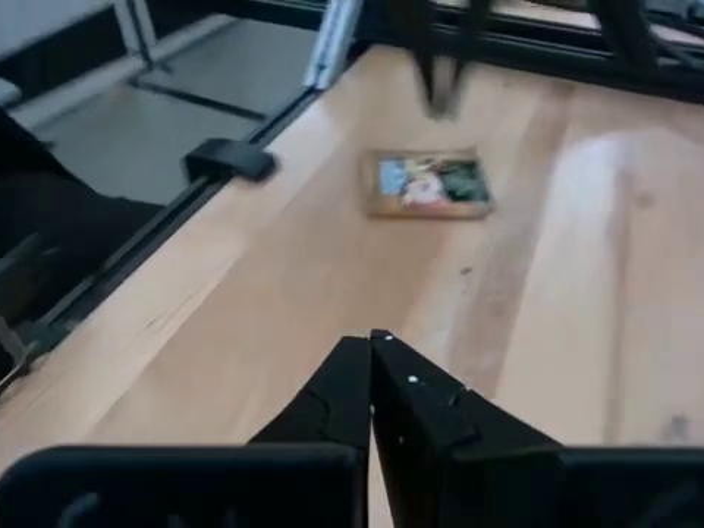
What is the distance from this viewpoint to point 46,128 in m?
1.886

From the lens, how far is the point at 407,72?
1.348 feet

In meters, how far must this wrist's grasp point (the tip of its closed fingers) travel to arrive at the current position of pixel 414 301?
0.129

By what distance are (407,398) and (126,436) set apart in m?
0.152

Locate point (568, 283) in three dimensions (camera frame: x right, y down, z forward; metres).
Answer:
(0.109, 0.010, 0.248)

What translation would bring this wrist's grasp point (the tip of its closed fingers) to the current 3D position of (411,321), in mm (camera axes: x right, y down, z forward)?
(24, 8, 117)

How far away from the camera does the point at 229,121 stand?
195.5 centimetres

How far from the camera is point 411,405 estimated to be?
72 millimetres

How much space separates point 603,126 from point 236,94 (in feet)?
6.553

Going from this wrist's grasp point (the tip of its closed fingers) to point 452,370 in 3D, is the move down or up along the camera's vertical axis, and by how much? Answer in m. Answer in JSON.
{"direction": "down", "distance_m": 0.027}

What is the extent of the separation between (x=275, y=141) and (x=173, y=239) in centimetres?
11.0

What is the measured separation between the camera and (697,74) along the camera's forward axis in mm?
382

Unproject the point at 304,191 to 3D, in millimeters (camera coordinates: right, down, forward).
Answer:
(-30, -45, 293)

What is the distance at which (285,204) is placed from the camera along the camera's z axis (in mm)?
283

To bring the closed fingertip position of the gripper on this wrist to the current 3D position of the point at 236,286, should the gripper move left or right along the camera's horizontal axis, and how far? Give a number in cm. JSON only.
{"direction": "left", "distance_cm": 6.2}

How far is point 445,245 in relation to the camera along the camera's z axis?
0.865 feet

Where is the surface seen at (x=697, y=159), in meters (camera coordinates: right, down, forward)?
(0.230, -0.070, 0.332)

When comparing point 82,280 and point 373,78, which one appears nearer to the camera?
point 82,280

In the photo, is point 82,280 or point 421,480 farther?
point 82,280

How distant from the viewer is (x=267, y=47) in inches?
97.76

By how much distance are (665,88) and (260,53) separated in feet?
7.762

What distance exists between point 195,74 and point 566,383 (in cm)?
242.1

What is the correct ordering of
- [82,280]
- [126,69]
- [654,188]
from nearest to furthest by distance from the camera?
[82,280], [654,188], [126,69]

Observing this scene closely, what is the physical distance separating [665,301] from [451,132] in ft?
0.571

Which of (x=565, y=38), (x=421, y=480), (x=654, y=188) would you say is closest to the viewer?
(x=421, y=480)

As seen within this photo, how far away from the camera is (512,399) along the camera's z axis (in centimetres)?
20.1
